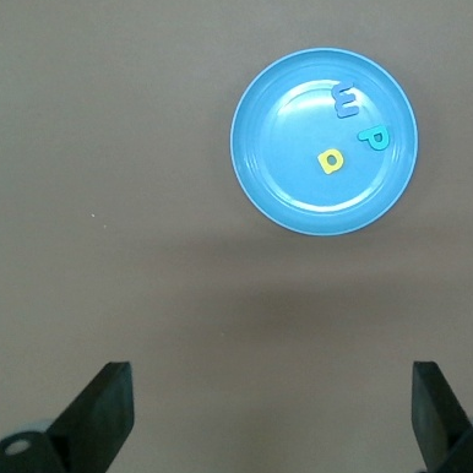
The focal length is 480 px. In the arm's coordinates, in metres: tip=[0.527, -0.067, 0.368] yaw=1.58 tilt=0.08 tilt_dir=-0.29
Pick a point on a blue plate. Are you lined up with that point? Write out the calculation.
Blue plate: at (322, 141)
Going straight down, the gripper lands at: (302, 194)
Offset right in the picture ≈ 0.023 m
Offset up in the picture ≈ 0.057 m
Picture right, in the arm's axes = (cos(yaw), sin(yaw)) = (cos(1.58), sin(1.58)) = (-0.009, 1.000)
Picture up, in the arm's axes = (-sin(yaw), cos(yaw)) = (-1.000, -0.009)
Move = offset right * picture right + offset up * picture up = 0.023 * (-0.009, 1.000) + 0.057 * (-1.000, -0.009) = (-0.057, 0.022) m
Target = tip + move = (0.527, -0.067) + (-0.057, 0.022) = (0.470, -0.045) m
Length of the move = sqrt((-0.057)^2 + 0.022^2) = 0.061 m
Lined up (within 0.02 m)? 0.061 >= 0.02, so no
